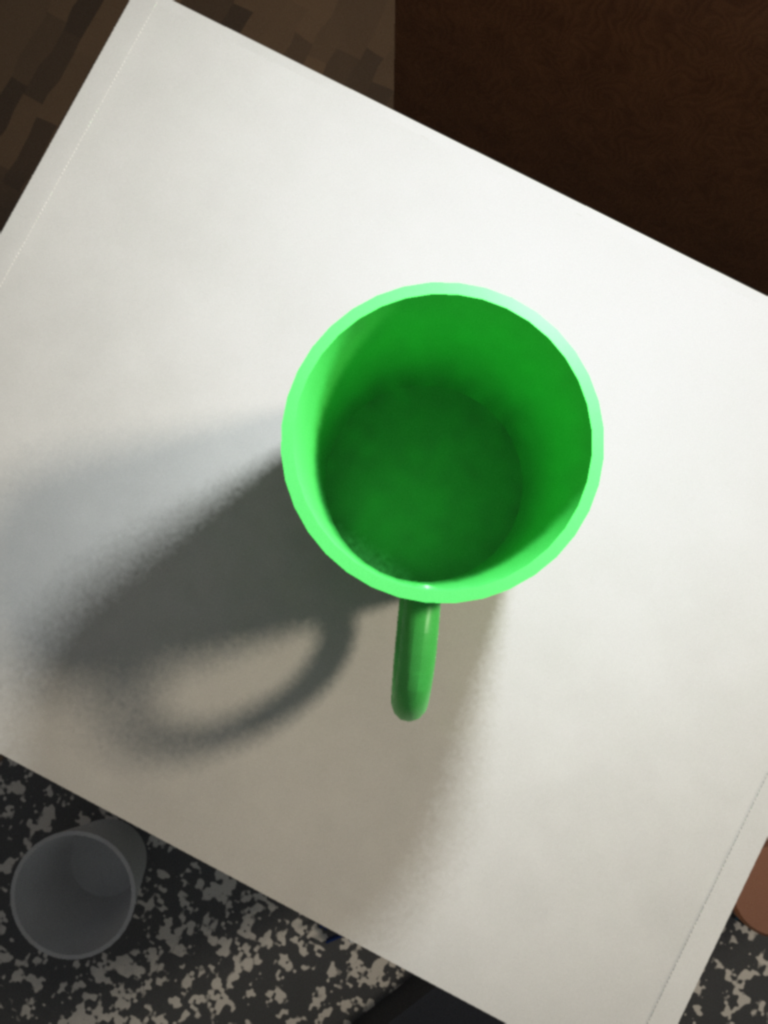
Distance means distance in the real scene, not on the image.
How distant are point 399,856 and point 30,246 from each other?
0.873ft

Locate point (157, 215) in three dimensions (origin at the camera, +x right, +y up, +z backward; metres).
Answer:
(-0.086, 0.113, -0.329)

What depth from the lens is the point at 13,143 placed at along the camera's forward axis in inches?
52.91

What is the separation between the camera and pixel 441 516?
318mm

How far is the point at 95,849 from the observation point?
2.237ft

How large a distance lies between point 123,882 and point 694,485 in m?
0.57

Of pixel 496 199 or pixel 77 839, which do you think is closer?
pixel 496 199

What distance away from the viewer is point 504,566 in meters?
0.24

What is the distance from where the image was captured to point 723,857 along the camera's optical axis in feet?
1.03

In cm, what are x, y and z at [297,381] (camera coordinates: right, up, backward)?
(-2.1, 3.2, -21.1)

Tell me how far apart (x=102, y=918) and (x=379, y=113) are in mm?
595

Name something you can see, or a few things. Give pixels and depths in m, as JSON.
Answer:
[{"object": "cup", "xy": [79, 888], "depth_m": 0.677}]

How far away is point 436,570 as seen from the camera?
31.7 centimetres

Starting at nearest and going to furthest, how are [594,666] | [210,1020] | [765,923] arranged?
[594,666], [765,923], [210,1020]

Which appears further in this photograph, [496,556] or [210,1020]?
[210,1020]

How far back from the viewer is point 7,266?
12.90 inches

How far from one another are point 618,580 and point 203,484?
15.8cm

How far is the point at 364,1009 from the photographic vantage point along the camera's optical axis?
0.68 meters
